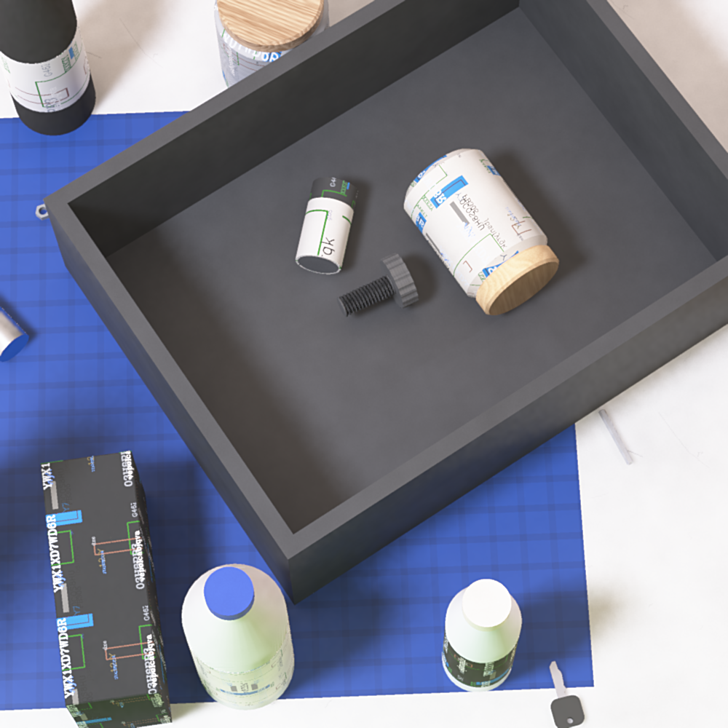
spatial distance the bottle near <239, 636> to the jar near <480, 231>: 0.4 m
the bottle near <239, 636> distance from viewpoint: 1.5 m
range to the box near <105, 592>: 1.5 m
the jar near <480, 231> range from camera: 1.6 m
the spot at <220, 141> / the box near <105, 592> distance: 0.3 m
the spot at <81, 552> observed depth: 1.5 m
